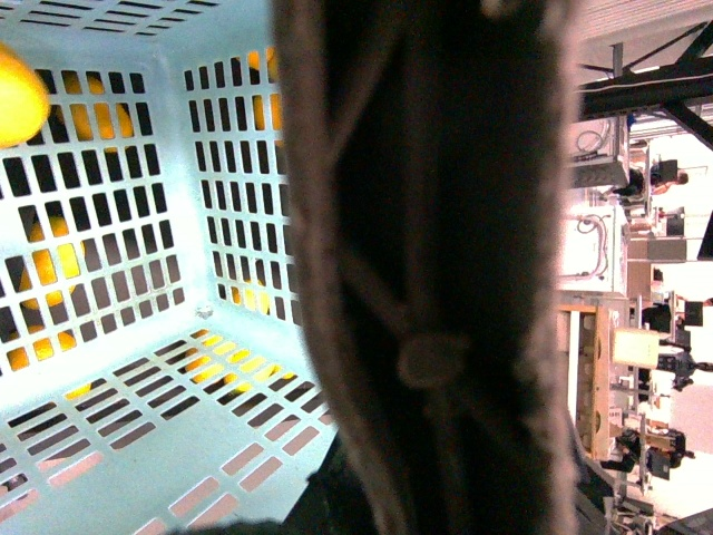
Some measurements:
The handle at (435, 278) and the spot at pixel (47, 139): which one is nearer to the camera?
handle at (435, 278)
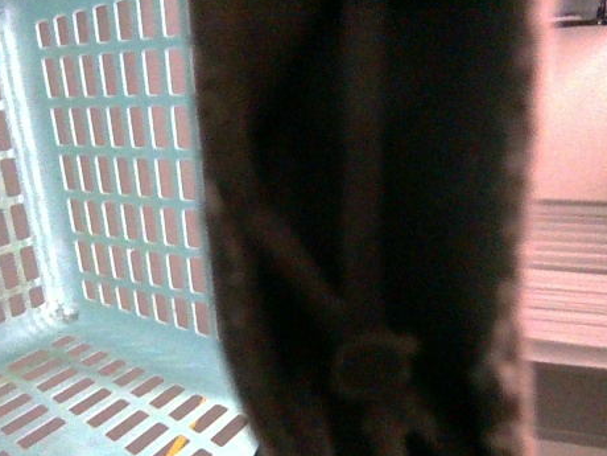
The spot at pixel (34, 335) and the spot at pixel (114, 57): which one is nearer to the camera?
spot at pixel (114, 57)
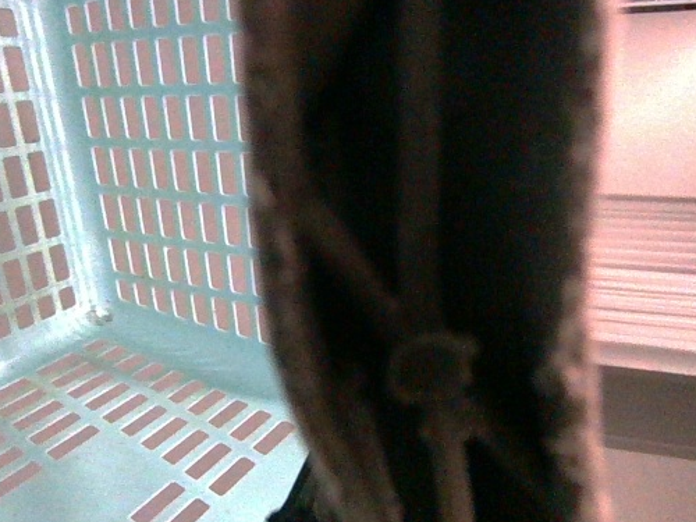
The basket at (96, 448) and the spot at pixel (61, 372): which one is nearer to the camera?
basket at (96, 448)
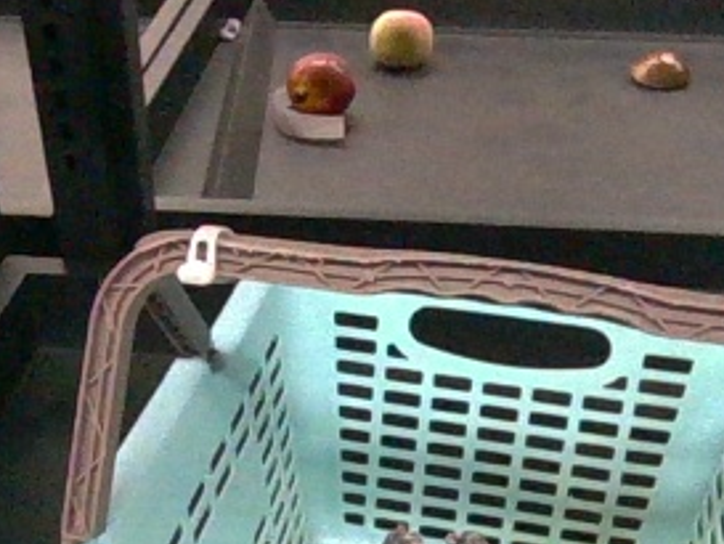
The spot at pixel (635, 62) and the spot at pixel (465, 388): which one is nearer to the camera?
spot at pixel (465, 388)
